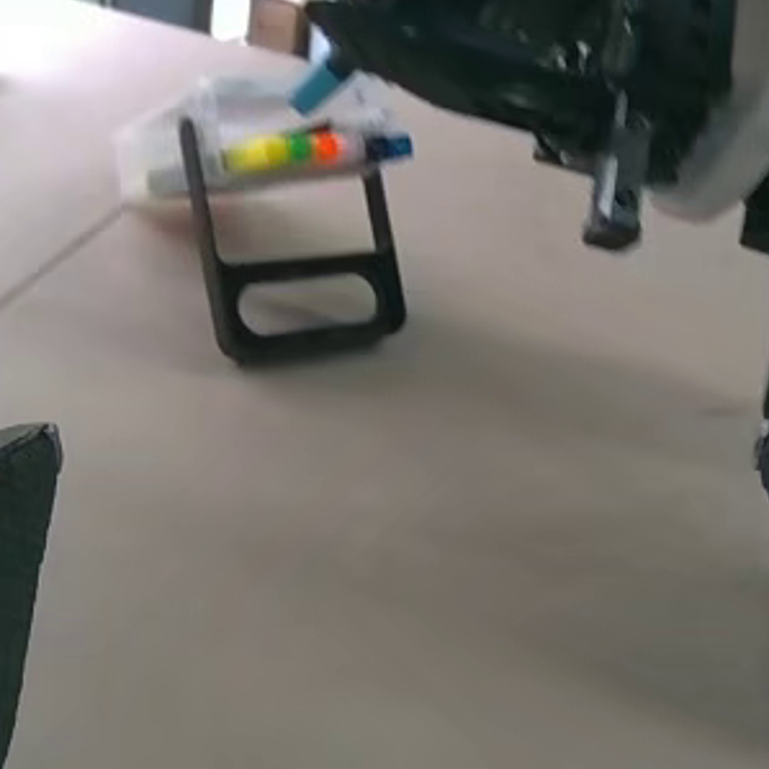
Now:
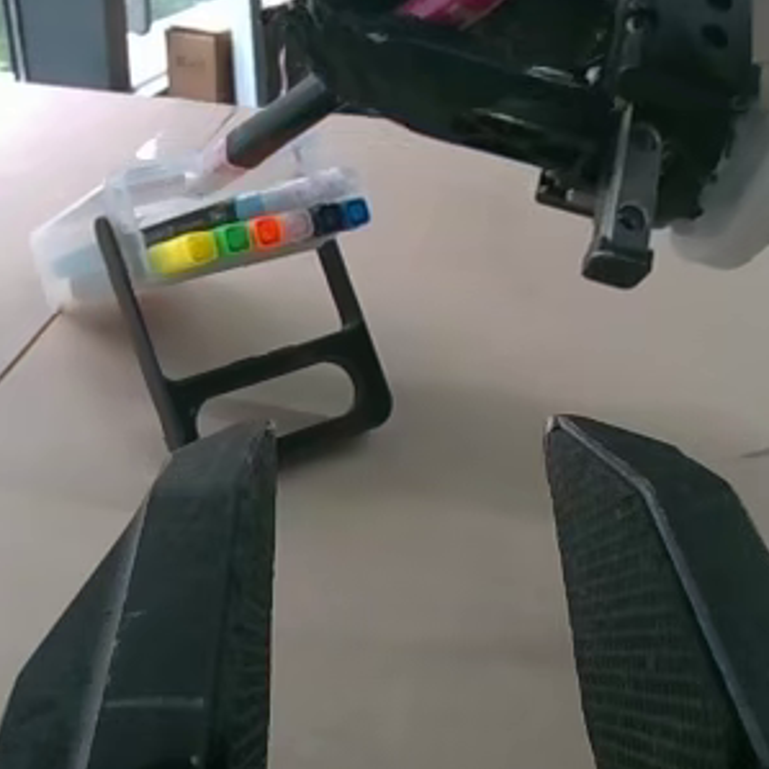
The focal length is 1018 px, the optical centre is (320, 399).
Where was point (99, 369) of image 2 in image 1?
[158, 253]
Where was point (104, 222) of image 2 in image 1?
[188, 122]
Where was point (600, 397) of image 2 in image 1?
[587, 344]
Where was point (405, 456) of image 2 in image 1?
[409, 362]
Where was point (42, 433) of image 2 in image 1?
[104, 295]
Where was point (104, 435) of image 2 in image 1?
[156, 305]
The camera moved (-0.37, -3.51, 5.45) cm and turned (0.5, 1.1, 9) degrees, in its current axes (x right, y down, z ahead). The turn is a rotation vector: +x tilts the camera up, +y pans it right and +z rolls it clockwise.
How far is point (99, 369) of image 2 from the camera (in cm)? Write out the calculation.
Same point in image 1: (158, 253)
Lens distortion: small
Without the rotation = (158, 253) rotated by (-0.5, -1.1, -9) degrees = (118, 290)
Shift in y = 290 − 369 = -79 px
Pixels from centre = 290 − 399 = -109 px
Depth = (focal length × move down − pixels from centre × move ahead) / shift = (1018 × (-3.51) − (-109) × 5.45) / (-79) = (-3573.18 − (-594.05)) / (-79) = -2979.13 / (-79) = 37.7 cm
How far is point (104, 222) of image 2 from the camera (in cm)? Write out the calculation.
Same point in image 1: (188, 122)
Lens distortion: small
Without the rotation = (188, 122) rotated by (-0.5, -1.1, -9) degrees = (127, 156)
Shift in y = 156 − 222 = -66 px
Pixels from centre = 156 − 399 = -243 px
Depth = (focal length × move down − pixels from centre × move ahead) / shift = (1018 × (-3.51) − (-243) × 5.45) / (-66) = (-3573.18 − (-1324.35)) / (-66) = -2248.83 / (-66) = 34.1 cm
